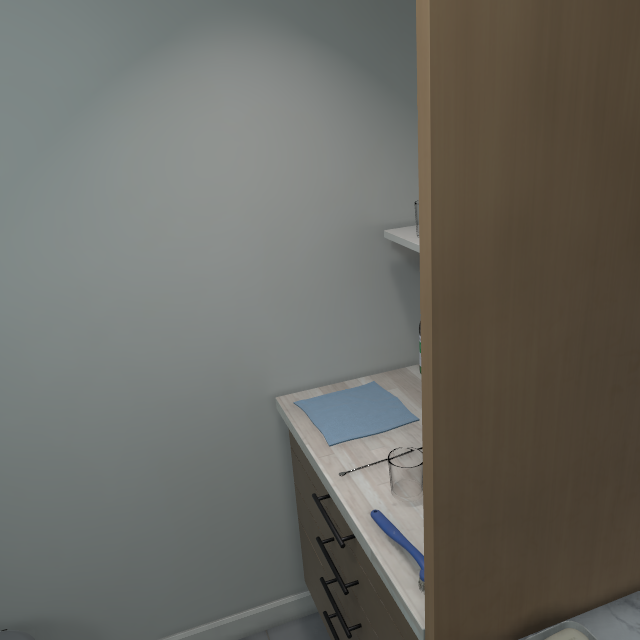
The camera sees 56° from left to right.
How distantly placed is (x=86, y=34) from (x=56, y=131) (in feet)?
0.741

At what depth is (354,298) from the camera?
178.3cm

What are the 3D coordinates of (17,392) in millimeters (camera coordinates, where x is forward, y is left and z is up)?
(1537, 778, -186)

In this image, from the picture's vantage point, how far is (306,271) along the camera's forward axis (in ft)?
5.590

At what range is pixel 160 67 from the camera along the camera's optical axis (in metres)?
1.414

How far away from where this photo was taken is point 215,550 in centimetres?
189.7

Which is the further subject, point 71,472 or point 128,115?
point 71,472

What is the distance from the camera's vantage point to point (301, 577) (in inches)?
80.82

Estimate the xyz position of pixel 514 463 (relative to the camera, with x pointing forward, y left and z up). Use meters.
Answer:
(0.879, -0.286, -0.211)

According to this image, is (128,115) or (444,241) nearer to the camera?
(444,241)

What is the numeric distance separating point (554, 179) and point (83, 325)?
121.7cm

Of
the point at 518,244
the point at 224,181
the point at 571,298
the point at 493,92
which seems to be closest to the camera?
the point at 493,92

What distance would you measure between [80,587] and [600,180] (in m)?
1.764

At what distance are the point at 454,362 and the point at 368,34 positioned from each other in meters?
1.112

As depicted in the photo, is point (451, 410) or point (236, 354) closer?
point (451, 410)

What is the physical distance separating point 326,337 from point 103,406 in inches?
25.87

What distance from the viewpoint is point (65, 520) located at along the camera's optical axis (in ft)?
5.552

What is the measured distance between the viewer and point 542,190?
29.34 inches

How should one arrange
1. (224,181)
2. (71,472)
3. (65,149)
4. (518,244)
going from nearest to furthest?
(518,244) → (65,149) → (224,181) → (71,472)

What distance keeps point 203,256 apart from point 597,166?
1.062 metres

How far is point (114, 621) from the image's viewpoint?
1.853m

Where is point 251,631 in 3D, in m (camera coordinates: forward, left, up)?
(2.034, 0.233, -1.061)

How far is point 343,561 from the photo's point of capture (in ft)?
4.937
